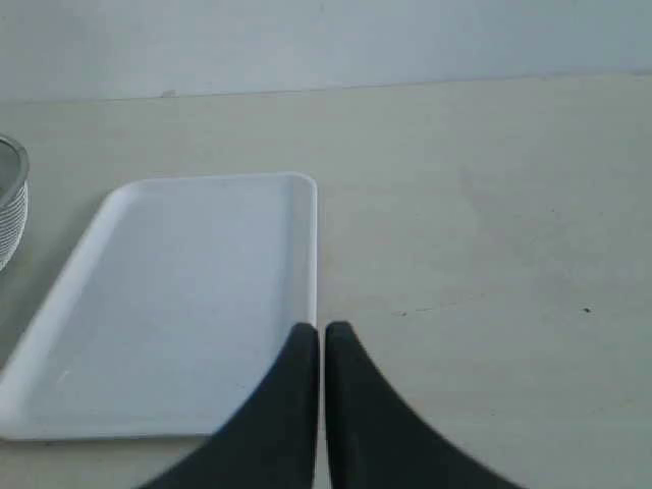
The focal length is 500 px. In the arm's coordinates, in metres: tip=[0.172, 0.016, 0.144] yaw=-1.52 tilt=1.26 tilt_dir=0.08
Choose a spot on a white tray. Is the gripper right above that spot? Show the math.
White tray: at (173, 306)
Spot straight below the gripper: below the image
Offset right in the image ≈ -0.126 m
Offset up in the image ≈ 0.190 m
Image right, in the arm's axes = (cos(yaw), sin(yaw)) = (cos(-1.52), sin(-1.52)) = (0.051, -0.999)
Image up, in the arm's axes = (-sin(yaw), cos(yaw)) = (0.999, 0.051)
Move = offset right × image right + offset up × image up = -0.126 × (0.051, -0.999) + 0.190 × (0.999, 0.051) = (0.183, 0.136) m
Target = tip + move = (0.172, 0.016) + (0.183, 0.136) = (0.355, 0.152) m
Distance to move = √(0.183² + 0.136²) = 0.228 m
Lined up (within 0.02 m)? 0.228 ≥ 0.02, so no
